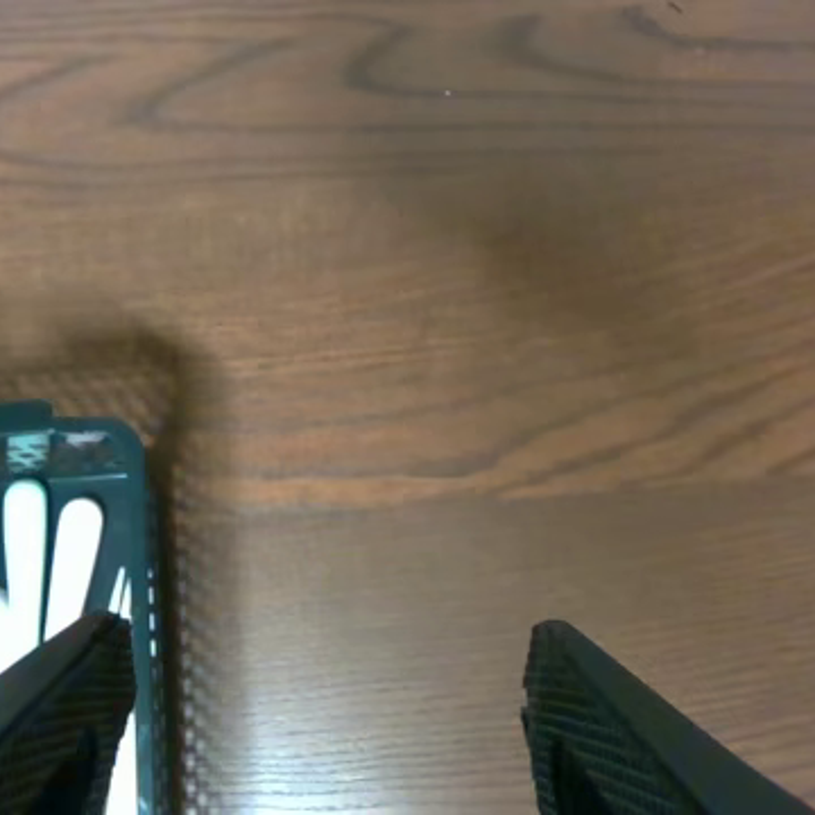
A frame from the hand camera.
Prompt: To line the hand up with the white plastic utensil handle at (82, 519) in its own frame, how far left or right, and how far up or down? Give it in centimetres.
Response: left: 12.8, down: 14.3

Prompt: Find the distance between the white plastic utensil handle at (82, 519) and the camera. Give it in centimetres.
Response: 38.3

